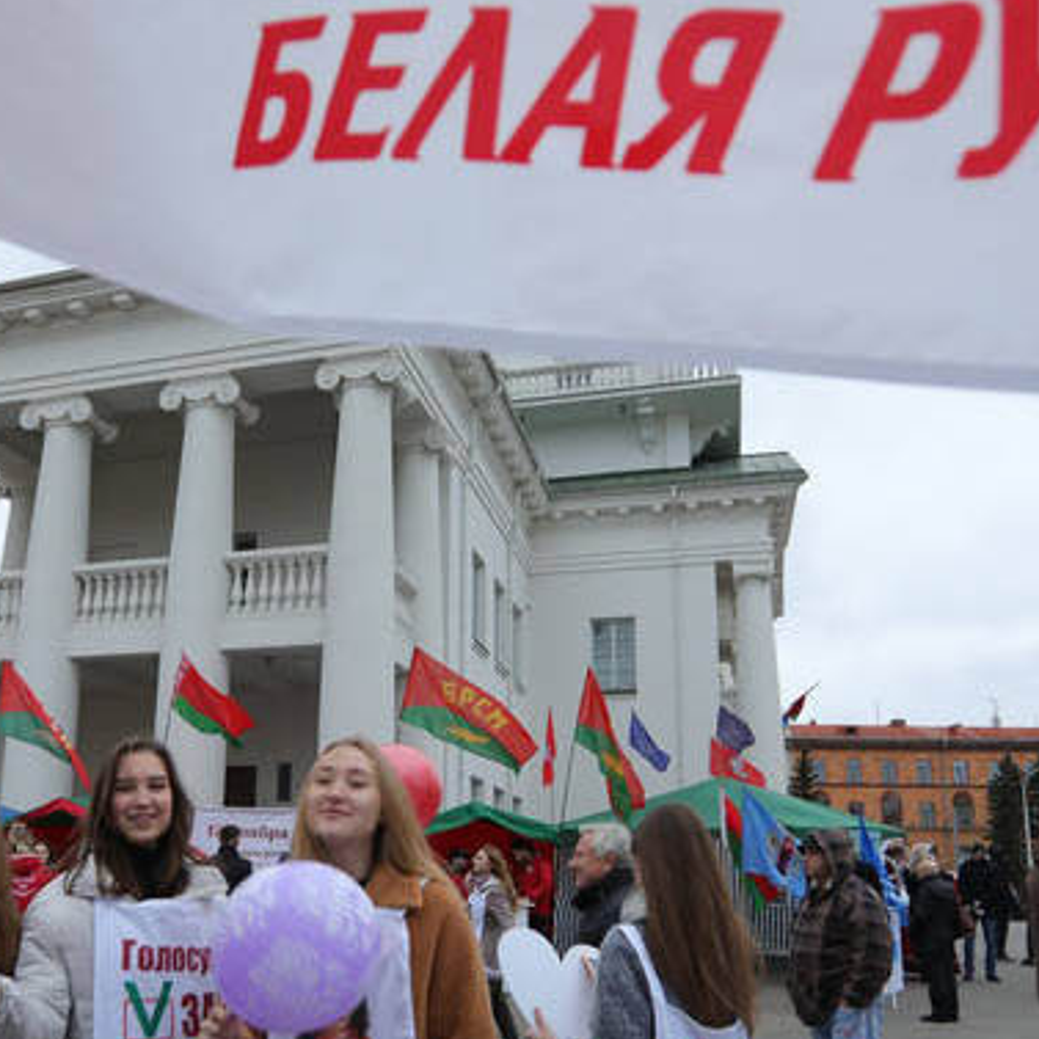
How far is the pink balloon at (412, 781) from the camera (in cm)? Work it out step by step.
Opposite edges: (388, 744), (430, 824)
True size ≈ 37.4 cm
Size in pixels = sqrt((430 - 388)^2 + (824 - 744)^2) = 90 px
Focal length ≈ 1130 px
Depth = focal length * true size / size in pixels = 1130 * 37.4 / 90 = 469.6 cm
